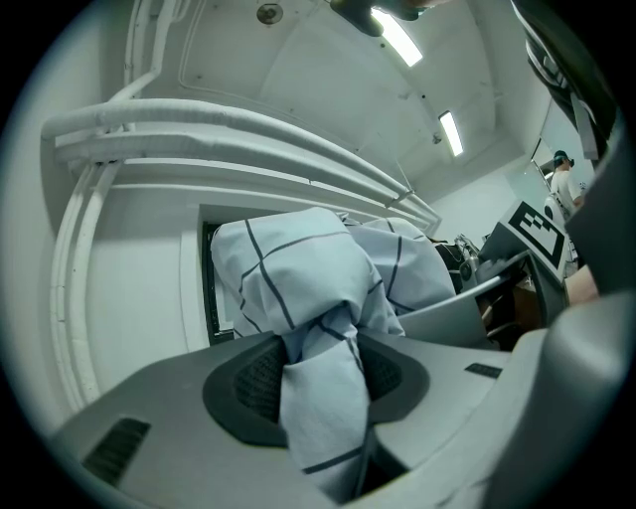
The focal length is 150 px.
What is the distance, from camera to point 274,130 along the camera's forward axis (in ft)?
2.189

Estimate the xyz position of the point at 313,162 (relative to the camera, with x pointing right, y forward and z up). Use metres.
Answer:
(-0.024, 1.011, 0.657)

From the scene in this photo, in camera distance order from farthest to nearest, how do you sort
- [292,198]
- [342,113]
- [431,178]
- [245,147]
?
[431,178], [342,113], [292,198], [245,147]

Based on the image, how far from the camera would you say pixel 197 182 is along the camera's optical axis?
2.716 ft

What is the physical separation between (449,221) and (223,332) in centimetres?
469.0

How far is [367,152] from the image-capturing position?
2.367 metres

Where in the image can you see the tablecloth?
[318,388]

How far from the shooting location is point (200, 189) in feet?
2.727

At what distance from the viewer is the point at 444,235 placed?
309.3cm

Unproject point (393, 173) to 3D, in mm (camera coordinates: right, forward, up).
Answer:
(1745, 2993, 1788)

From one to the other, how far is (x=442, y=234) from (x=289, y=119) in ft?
13.336

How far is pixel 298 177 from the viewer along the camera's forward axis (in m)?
1.132

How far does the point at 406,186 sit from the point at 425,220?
1.158 meters

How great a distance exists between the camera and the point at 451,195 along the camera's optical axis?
2905 mm

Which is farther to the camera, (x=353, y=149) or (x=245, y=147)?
(x=353, y=149)

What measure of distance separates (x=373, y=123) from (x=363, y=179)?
146.3 cm

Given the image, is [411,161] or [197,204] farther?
[411,161]

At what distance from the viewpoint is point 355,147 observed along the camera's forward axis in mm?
2203
